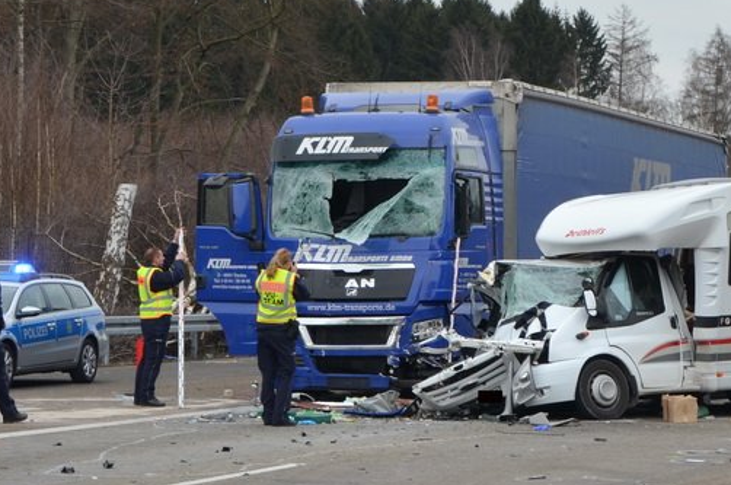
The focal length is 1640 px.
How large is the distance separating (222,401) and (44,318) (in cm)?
337

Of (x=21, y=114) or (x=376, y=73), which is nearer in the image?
(x=21, y=114)

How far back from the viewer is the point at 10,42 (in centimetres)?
3702

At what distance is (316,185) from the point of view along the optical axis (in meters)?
19.4

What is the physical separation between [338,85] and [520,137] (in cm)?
275

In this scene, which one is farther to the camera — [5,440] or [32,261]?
[32,261]

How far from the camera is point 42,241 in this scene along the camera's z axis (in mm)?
31074

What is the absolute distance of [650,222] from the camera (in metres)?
17.6

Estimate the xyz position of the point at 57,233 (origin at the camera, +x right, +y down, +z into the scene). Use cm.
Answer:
(-594, -17, 3178)

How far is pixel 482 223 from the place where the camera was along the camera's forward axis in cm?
1931

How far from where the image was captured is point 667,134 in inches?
996

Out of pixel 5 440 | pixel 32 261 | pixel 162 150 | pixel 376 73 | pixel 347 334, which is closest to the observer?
pixel 5 440

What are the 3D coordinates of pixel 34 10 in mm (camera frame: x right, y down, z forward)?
(-7132, -4986, 35447)

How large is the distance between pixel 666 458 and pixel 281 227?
22.0ft

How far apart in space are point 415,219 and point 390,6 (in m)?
61.8

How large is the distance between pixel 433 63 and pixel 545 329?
6280cm

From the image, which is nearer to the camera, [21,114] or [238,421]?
[238,421]

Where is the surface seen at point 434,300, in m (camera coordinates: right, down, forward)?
(0.77, 0.65, 18.37)

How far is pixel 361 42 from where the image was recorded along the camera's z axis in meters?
74.6

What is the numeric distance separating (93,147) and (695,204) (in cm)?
2016

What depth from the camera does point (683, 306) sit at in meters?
18.0

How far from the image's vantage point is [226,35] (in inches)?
1601

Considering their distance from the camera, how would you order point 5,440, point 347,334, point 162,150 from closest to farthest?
point 5,440 < point 347,334 < point 162,150
